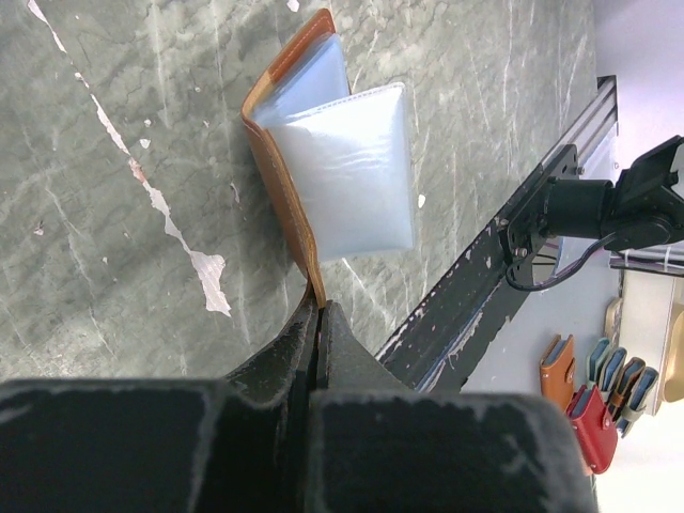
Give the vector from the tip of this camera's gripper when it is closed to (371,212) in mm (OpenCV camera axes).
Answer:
(12, -39, 29)

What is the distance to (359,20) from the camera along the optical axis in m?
0.255

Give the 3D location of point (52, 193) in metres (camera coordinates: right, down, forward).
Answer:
(-0.110, -0.025, 0.158)

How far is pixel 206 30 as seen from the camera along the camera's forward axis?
191mm

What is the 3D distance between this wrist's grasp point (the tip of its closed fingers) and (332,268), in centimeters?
11.7

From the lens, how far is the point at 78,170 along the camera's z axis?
6.42 inches

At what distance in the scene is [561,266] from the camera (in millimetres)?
549

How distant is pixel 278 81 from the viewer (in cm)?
18.0

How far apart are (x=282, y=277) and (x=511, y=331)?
321mm

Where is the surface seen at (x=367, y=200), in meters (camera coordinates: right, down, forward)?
(0.011, -0.025, 0.175)

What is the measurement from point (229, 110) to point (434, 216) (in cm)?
18.9

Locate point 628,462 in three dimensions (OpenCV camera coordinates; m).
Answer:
(0.621, 0.438, 0.893)

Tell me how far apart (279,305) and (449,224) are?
178mm

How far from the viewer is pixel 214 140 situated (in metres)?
0.200

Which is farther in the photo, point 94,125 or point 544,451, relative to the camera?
point 94,125

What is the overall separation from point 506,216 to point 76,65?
376 millimetres

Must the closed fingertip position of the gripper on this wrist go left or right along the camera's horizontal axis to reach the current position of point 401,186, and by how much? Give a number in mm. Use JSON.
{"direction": "right", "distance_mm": 24}

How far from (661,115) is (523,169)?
0.335 m

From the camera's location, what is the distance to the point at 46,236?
6.23 inches

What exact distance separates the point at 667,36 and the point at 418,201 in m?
0.497

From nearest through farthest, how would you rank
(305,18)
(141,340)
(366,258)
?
(141,340) → (305,18) → (366,258)

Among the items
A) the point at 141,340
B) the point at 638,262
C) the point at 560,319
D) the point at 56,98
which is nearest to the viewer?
the point at 56,98

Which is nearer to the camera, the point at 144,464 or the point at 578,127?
the point at 144,464

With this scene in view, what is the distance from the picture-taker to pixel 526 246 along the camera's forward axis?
17.23 inches

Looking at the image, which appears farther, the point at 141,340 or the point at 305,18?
the point at 305,18

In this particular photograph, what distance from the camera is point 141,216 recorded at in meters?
0.182

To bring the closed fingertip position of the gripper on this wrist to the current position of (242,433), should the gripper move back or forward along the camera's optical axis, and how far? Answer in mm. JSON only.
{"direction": "back", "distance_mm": 106}
